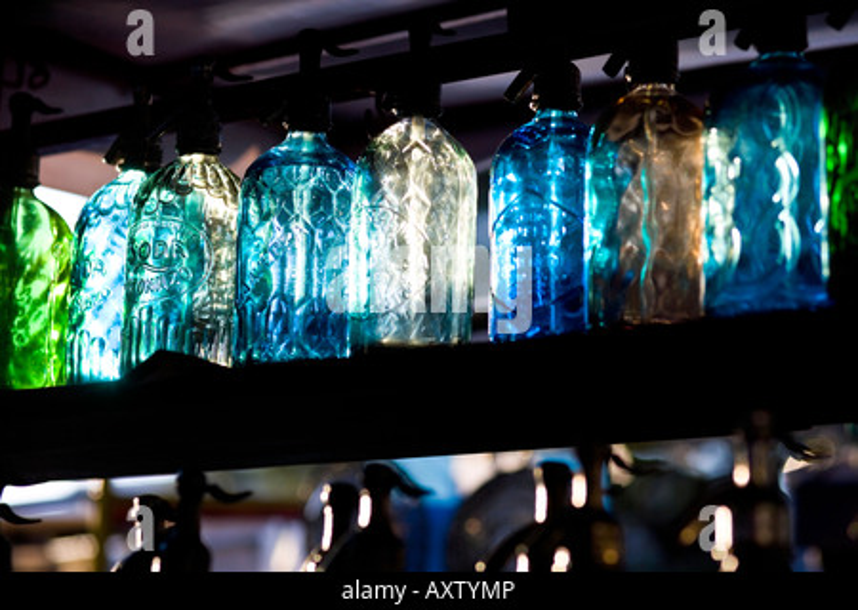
the turquoise glass siphon bottle located at column 296, row 237 actual length: 1.0 ft
true width of the turquoise glass siphon bottle located at column 296, row 237: 0.3 ft
